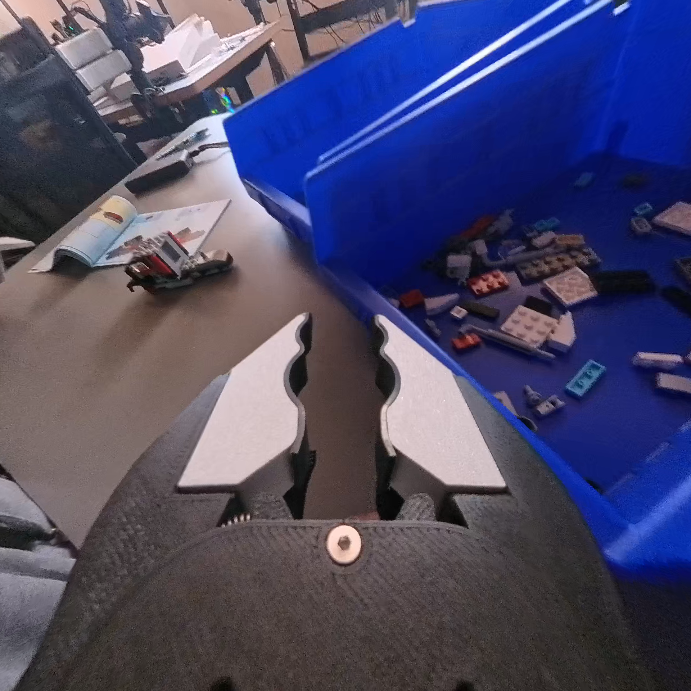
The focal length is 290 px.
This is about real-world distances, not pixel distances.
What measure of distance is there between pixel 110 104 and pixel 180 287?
1.754 metres

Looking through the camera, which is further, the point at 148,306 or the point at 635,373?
the point at 148,306

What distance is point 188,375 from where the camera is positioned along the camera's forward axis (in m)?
0.254

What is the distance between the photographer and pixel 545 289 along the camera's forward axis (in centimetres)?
20.1

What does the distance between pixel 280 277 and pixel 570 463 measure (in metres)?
0.267

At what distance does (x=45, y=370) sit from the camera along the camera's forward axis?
1.042ft

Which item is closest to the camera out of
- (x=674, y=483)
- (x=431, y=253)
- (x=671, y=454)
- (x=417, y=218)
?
(x=674, y=483)

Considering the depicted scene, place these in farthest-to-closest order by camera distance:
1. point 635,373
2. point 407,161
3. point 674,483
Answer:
point 407,161 → point 635,373 → point 674,483

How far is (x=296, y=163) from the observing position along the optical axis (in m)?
0.361

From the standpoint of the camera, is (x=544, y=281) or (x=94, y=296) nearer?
(x=544, y=281)

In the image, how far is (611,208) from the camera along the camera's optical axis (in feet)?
0.733

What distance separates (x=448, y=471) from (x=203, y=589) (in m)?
0.052

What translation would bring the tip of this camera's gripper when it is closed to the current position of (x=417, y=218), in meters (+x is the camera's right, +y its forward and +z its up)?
(0.056, 0.067, 0.082)

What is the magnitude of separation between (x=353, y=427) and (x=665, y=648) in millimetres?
150

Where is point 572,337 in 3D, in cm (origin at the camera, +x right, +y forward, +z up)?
(13.2, 16.9, 0.5)

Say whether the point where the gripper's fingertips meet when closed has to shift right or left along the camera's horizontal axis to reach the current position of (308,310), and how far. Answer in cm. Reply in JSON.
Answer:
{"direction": "left", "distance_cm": 3.1}

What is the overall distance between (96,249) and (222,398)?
507 millimetres

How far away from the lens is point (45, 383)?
0.999 ft

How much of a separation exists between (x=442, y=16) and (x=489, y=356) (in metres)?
0.402

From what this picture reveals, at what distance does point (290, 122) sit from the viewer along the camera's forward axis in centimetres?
33.5

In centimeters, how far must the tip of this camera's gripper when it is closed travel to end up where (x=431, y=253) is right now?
13.6

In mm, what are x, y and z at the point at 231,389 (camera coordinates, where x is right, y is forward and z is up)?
(-34, 88, -13)

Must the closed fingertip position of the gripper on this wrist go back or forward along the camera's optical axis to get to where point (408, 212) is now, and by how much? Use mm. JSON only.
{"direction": "forward", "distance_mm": 61}

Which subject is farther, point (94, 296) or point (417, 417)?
point (94, 296)

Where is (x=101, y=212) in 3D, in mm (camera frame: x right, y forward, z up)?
(-377, 448, 206)

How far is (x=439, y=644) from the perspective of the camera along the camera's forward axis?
0.133 ft

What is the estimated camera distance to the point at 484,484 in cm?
6.5
